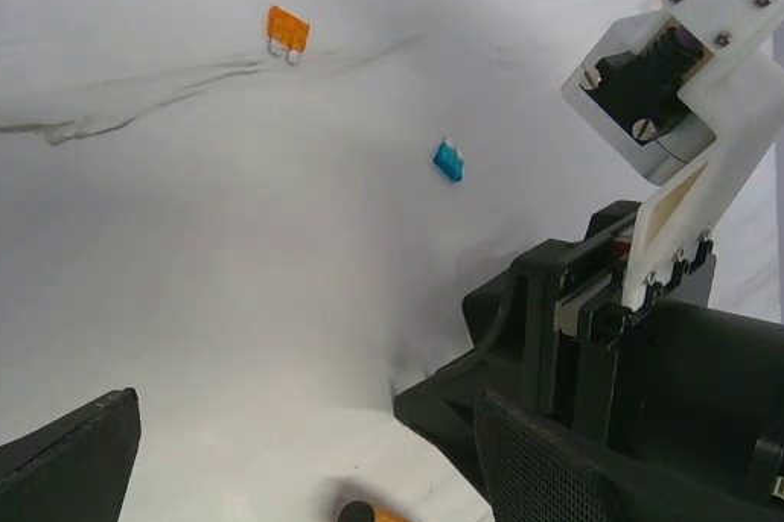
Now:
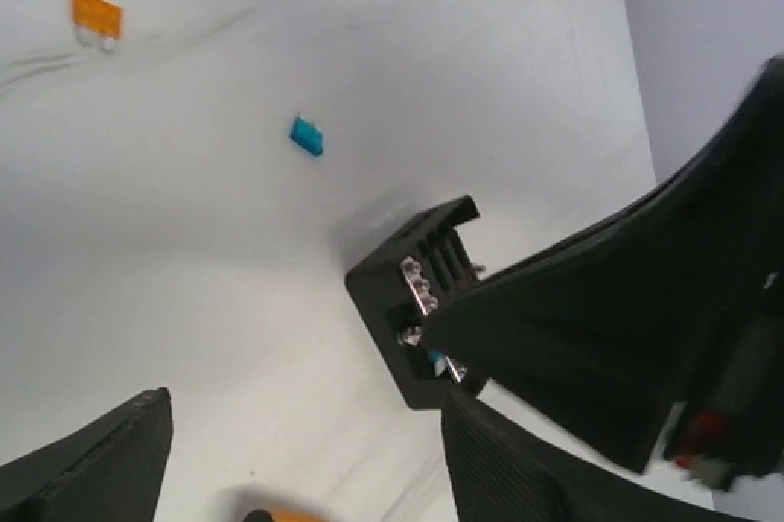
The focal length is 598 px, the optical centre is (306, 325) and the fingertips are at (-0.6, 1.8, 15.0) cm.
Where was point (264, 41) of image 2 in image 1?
[423, 68]
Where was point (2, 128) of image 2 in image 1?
[196, 120]
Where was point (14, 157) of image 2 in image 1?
[203, 147]
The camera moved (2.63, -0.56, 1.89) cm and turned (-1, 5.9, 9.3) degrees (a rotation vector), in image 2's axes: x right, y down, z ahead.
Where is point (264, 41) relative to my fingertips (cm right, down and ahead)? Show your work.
In image 1: (423, 68)
Lens distortion: small
With the camera's turn undone = (423, 68) rotated by (1, -5.9, -9.3) degrees = (318, 48)
Disparity in x = 318 − 264 = 54 px
Pixels from centre = 318 − 306 = 12 px
Depth = (focal length × move right − pixels from centre × move ahead) / disparity = (598 × 2.63 − 12 × 1.89) / 54 = (1572.74 − 22.68) / 54 = 1550.06 / 54 = 28.7 cm
Right of the camera = (x − centre x) × depth / focal length = (264 − 306) × 28.7 / 598 = -2.0 cm
Down from the camera = (y − centre y) × depth / focal length = (41 − 325) × 28.7 / 598 = -13.6 cm
From the fingertips = (right, down, depth) − fingertips = (-2.0, -13.6, 28.7) − (-0.6, 1.8, 15.0) = (-1.4, -15.4, 13.7) cm
Is that point where the fingertips would close? no
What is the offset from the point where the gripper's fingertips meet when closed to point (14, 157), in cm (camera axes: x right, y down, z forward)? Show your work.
In image 1: (203, 147)
Lens distortion: small
With the camera's turn undone = (203, 147) rotated by (1, -5.9, -9.3) degrees = (108, 156)
Disparity in x = 108 − 14 = 94 px
Pixels from centre = 108 − 306 = -198 px
Depth = (focal length × move right − pixels from centre × move ahead) / disparity = (598 × 2.63 − (-198) × 1.89) / 94 = (1572.74 − (-374.22)) / 94 = 1946.96 / 94 = 20.7 cm
Right of the camera = (x − centre x) × depth / focal length = (14 − 306) × 20.7 / 598 = -10.1 cm
Down from the camera = (y − centre y) × depth / focal length = (157 − 325) × 20.7 / 598 = -5.8 cm
From the fingertips = (right, down, depth) − fingertips = (-10.1, -5.8, 20.7) − (-0.6, 1.8, 15.0) = (-9.5, -7.6, 5.7) cm
Is that point where the fingertips would close? no
